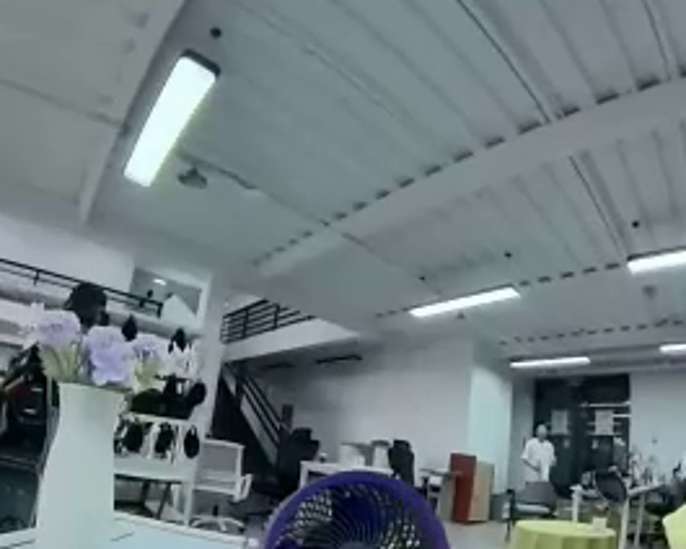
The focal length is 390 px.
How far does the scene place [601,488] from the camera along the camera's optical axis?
283.0 centimetres

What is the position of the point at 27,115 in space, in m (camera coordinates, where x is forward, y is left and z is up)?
(2.337, 2.150, 1.240)

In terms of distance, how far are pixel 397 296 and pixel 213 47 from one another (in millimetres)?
3395

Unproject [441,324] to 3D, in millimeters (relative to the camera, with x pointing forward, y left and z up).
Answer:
(5159, -1323, -646)

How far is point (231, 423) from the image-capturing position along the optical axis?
5159mm

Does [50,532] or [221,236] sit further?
[221,236]

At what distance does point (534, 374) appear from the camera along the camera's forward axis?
17.822ft

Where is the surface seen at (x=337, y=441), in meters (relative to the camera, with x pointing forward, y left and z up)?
(4.983, 0.072, -2.261)

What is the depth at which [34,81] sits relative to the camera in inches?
81.98

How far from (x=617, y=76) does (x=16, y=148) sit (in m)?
3.998

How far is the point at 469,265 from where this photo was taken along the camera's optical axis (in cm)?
387.7

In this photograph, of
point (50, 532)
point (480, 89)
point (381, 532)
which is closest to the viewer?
point (381, 532)

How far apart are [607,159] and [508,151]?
2.229ft

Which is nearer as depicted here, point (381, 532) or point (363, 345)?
point (381, 532)

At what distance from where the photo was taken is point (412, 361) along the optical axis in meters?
5.214

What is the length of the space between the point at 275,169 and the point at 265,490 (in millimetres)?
3104

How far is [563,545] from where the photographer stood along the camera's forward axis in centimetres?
129.6

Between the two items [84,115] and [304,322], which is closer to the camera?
[84,115]

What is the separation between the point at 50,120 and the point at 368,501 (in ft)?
10.618

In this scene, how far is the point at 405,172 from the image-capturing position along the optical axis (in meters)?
2.830

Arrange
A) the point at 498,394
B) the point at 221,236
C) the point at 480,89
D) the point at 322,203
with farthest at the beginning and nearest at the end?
1. the point at 498,394
2. the point at 221,236
3. the point at 322,203
4. the point at 480,89

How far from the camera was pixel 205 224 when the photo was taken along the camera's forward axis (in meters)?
3.702

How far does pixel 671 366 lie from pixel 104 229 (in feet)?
23.677
